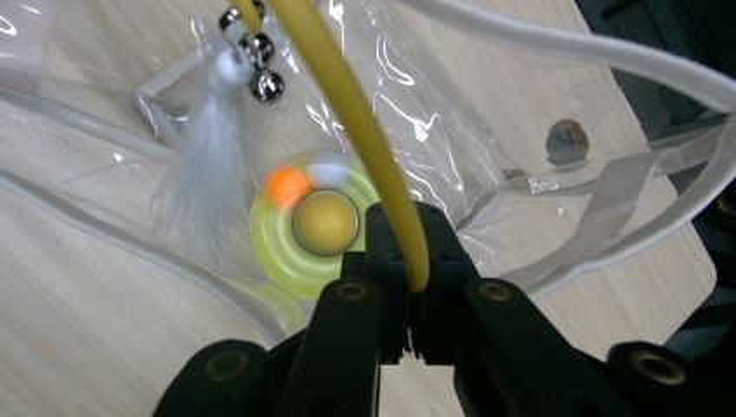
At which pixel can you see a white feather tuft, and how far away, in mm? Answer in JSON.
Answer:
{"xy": [209, 174], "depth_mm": 282}

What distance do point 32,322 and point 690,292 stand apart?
0.613m

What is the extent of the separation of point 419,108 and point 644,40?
1.245m

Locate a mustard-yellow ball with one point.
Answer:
(325,219)

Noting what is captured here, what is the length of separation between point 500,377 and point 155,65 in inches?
11.96

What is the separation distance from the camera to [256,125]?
290 mm

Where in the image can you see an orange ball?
(287,185)

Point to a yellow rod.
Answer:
(365, 131)

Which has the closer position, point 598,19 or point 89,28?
point 89,28

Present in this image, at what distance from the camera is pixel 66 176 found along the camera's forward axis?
264mm

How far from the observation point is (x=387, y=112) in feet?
1.035

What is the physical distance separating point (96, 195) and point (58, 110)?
0.209 ft

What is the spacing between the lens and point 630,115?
379 mm

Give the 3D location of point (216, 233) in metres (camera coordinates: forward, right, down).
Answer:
(0.288, -0.115, 0.018)

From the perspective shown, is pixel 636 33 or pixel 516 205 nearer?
pixel 516 205

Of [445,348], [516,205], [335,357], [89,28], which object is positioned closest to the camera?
[335,357]

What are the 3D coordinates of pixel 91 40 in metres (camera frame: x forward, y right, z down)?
(0.263, -0.194, -0.119)

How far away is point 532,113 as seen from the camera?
35.0 centimetres

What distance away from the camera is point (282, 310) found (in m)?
0.303

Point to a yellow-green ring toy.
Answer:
(287, 235)

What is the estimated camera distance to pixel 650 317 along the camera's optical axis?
0.403 meters

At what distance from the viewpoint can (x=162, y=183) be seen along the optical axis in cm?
27.6
